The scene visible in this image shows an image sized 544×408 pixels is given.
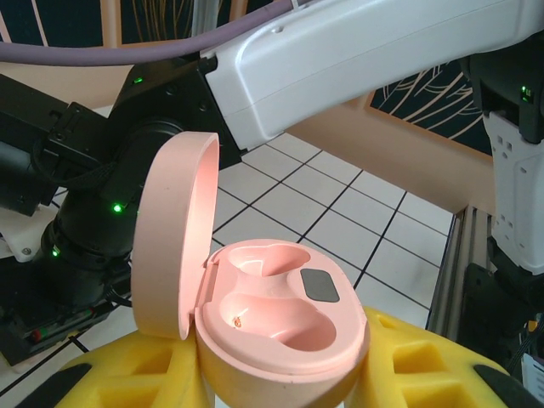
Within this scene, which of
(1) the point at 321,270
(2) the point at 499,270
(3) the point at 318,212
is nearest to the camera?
(1) the point at 321,270

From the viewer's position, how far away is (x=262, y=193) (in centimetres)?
57.3

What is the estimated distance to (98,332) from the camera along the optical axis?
0.327m

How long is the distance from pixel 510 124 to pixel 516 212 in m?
0.104

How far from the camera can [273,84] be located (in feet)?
0.570

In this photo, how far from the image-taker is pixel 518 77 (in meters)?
0.211

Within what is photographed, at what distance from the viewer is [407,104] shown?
2.265 feet

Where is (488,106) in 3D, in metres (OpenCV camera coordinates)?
(0.171, -0.078, 0.261)

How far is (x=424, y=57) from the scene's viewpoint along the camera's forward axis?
18.2cm

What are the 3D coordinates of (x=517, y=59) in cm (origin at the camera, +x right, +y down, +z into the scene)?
(15.5, -9.2, 20.9)

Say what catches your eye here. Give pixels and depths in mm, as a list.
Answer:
- charging case [284, 314]: 78 mm
- lid [170, 239]: 59 mm

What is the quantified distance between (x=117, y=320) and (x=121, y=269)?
12.5 cm

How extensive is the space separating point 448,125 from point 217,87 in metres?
0.638

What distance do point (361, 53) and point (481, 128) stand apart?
59.2 centimetres

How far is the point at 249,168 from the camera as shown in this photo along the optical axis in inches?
24.62

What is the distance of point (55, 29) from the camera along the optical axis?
560mm

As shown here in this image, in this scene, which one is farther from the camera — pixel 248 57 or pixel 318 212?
pixel 318 212

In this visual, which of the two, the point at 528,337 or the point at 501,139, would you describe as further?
the point at 528,337
